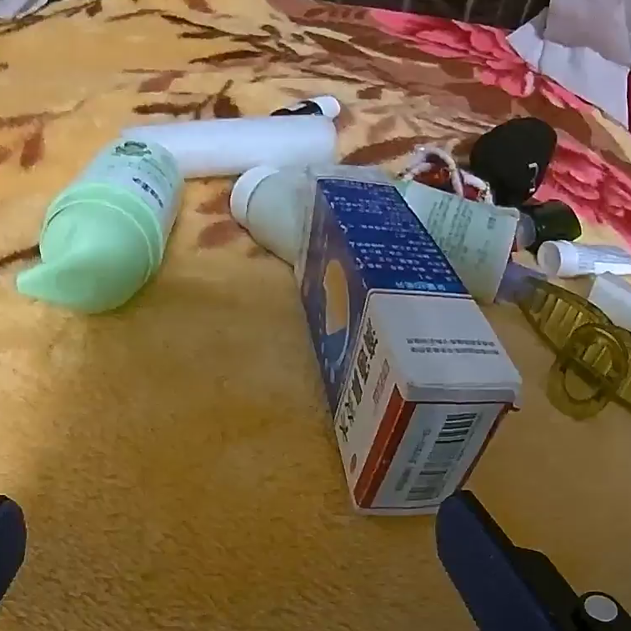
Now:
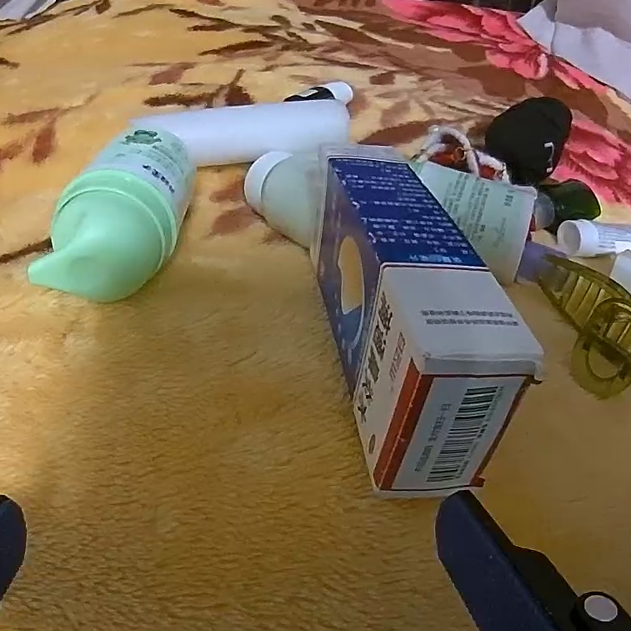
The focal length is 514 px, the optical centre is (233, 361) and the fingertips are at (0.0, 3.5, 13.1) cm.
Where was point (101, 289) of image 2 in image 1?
[88, 301]
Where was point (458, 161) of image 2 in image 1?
[443, 181]
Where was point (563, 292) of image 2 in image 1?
[541, 314]
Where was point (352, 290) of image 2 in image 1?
[337, 312]
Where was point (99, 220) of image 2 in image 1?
[89, 233]
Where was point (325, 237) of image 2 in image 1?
[310, 255]
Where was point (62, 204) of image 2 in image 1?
[51, 215]
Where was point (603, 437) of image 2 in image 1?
[580, 457]
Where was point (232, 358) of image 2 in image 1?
[217, 373]
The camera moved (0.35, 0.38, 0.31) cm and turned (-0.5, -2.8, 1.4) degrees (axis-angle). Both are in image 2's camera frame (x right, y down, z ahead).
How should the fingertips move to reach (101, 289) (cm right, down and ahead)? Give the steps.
Same point in image 1: (88, 301)
Lens distortion: small
Without the rotation = (88, 301) rotated by (0.5, 2.8, -1.4) degrees = (113, 300)
Shift in x = 113 - 101 = 12 px
Pixels from centre = 113 - 233 = -120 px
Depth = (focal length * move right - pixels from centre * move ahead) / shift = (514 * 0.35 - (-120) * 0.31) / 12 = (179.9 - (-37.2)) / 12 = 217.1 / 12 = 18.1 cm
Right of the camera ≈ -4.8 cm
Down from the camera ≈ -2.6 cm
Offset = (right, down, depth) - fingertips = (-4.8, -2.6, 18.1) - (0.0, 3.5, 13.1) = (-4.8, -6.1, 5.0) cm
Is that point where the fingertips would close? no
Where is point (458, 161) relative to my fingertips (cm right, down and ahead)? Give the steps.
Same point in image 1: (443, 181)
Lens distortion: too large to triangulate
Depth ≈ 23.3 cm
Right of the camera ≈ 11.6 cm
Down from the camera ≈ -10.3 cm
Offset = (right, down, depth) - fingertips = (11.6, -10.3, 23.3) - (0.0, 3.5, 13.1) = (11.6, -13.8, 10.2) cm
Is that point where the fingertips would close? no
